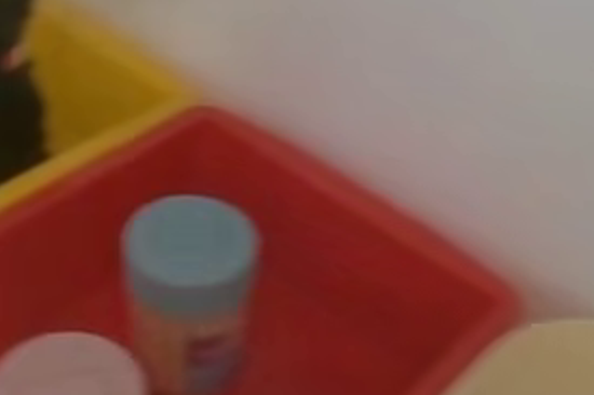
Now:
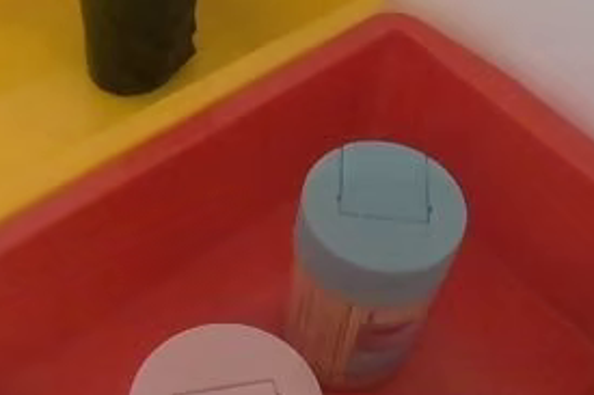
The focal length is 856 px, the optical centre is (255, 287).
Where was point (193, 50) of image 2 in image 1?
[46, 152]
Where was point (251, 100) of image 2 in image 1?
[86, 175]
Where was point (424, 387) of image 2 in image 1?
out of view
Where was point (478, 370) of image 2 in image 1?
[296, 383]
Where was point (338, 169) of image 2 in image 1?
[152, 216]
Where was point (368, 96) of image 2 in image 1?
[188, 172]
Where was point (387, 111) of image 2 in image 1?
[206, 184]
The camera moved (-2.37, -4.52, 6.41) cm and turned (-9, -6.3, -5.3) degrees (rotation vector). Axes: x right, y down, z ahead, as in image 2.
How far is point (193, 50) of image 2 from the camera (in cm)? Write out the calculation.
Match in image 1: (46, 152)
Lens distortion: small
Without the rotation = (46, 152) rotated by (9, 6.3, 5.3) degrees = (157, -1)
Disparity in y = -1 - 50 = -51 px
Pixels from centre = -1 - 287 = -288 px
Depth = (focal length * move down - pixels from centre * move ahead) / disparity = (856 * (-4.52) - (-288) * 6.41) / (-51) = (-3869.12 - (-1846.08)) / (-51) = -2023.04 / (-51) = 39.7 cm
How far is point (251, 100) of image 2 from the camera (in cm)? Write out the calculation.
Match in image 1: (86, 175)
Lens distortion: small
Without the rotation = (86, 175) rotated by (9, 6.3, 5.3) degrees = (196, 26)
Disparity in y = 26 - 100 = -74 px
Pixels from centre = 26 - 287 = -261 px
Depth = (focal length * move down - pixels from centre * move ahead) / disparity = (856 * (-4.52) - (-261) * 6.41) / (-74) = (-3869.12 - (-1673.01)) / (-74) = -2196.11 / (-74) = 29.7 cm
